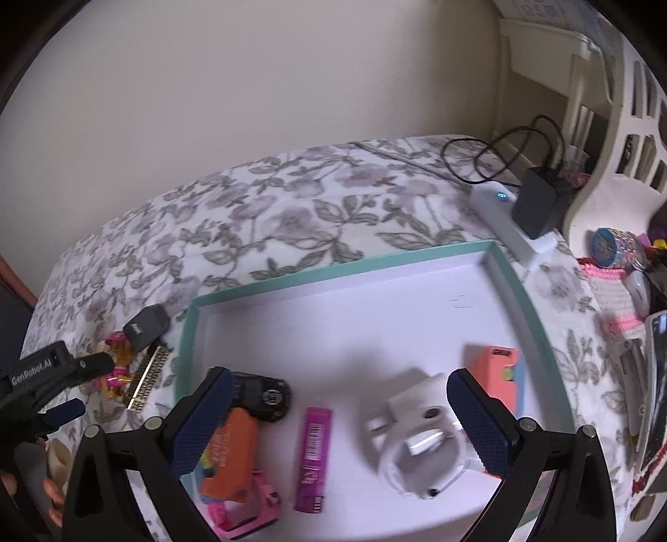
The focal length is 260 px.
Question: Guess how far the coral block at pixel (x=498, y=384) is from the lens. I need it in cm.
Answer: Around 14.1 centimetres

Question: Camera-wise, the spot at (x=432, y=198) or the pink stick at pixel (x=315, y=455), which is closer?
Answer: The pink stick at pixel (x=315, y=455)

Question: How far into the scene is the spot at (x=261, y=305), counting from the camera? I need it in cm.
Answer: Around 22.6 centimetres

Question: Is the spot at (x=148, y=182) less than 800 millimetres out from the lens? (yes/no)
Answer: Yes

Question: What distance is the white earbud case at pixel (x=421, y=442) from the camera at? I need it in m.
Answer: Around 0.123 metres

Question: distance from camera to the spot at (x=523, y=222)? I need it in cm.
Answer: Around 19.7 centimetres

